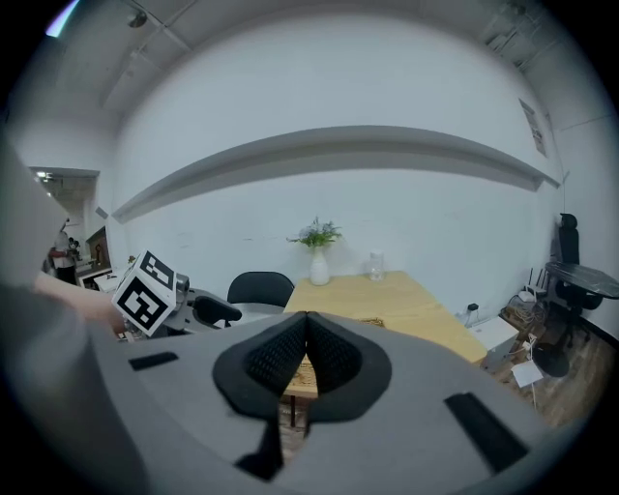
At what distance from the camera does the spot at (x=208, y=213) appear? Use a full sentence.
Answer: The spot at (x=208, y=213) has a depth from the camera of 34.5 inches.
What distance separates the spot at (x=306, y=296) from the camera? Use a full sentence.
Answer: The spot at (x=306, y=296) has a depth from the camera of 24.9 inches.
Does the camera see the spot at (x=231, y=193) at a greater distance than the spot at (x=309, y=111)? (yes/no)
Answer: Yes
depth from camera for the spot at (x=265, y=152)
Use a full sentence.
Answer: The camera's distance to the spot at (x=265, y=152) comes out to 28.9 inches.
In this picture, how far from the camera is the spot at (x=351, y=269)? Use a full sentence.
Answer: The camera is separated from the spot at (x=351, y=269) by 31.3 inches.
